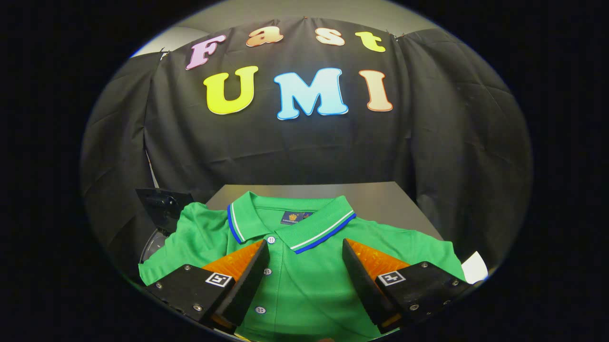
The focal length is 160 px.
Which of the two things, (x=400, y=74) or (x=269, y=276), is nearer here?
(x=269, y=276)

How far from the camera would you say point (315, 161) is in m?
0.759

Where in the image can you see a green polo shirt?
[304,280]

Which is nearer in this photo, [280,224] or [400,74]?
[280,224]

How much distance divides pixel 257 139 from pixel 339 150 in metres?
0.405

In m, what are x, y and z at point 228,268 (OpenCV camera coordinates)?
(-0.058, 0.076, 0.083)

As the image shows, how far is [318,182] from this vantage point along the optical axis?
31.41 inches

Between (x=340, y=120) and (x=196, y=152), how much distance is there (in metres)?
0.754

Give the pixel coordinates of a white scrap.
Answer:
(475, 268)

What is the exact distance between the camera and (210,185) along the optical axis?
0.730 m

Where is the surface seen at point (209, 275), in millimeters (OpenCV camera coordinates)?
(-61, 69, 61)

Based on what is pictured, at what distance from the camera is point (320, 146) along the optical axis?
734 mm

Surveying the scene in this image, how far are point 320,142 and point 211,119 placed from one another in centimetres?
57.5

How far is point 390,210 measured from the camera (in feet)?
0.726

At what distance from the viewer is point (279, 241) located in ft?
0.539

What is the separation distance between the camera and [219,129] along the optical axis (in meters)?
0.650

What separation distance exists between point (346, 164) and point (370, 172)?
0.514 ft

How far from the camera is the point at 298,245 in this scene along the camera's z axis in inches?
6.13
